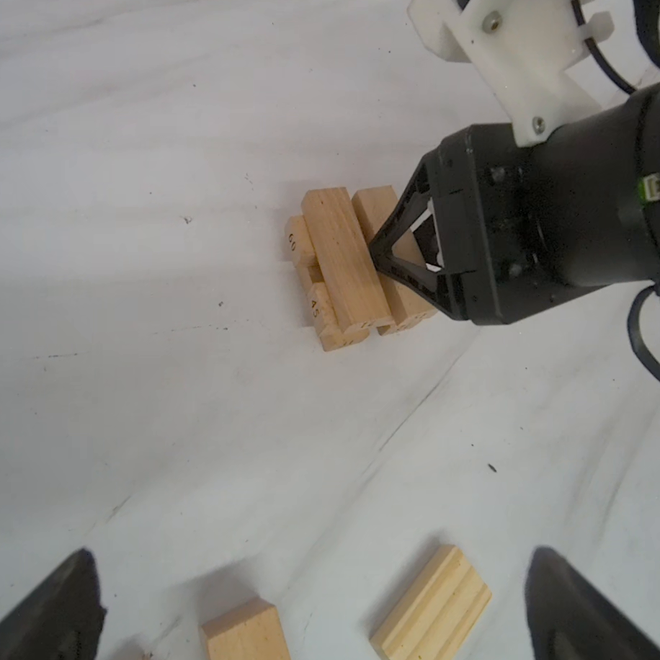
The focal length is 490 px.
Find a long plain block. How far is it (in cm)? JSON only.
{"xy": [430, 622], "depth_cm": 23.0}
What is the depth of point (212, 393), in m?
0.253
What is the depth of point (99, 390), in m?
0.236
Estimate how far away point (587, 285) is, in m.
0.177
